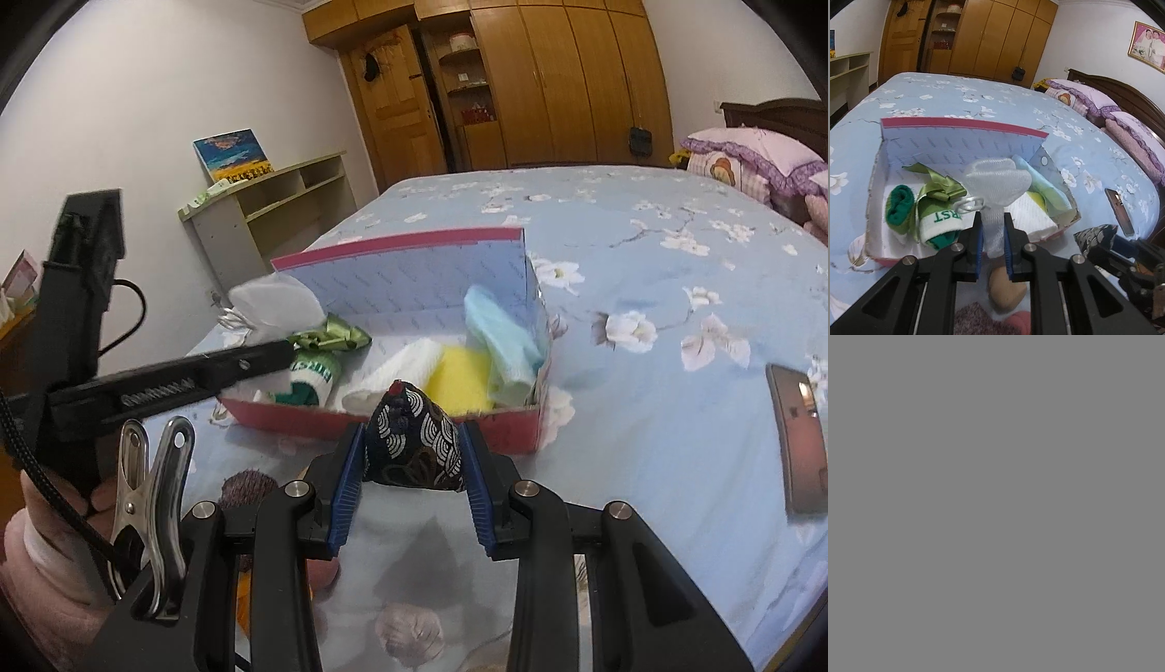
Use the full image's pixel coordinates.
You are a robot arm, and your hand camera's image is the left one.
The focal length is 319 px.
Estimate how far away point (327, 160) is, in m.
1.827
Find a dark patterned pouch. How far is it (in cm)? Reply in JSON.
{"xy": [414, 439], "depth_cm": 10.5}
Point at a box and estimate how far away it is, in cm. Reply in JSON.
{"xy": [405, 248], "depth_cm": 29.3}
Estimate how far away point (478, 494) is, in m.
0.082
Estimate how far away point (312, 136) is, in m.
2.122
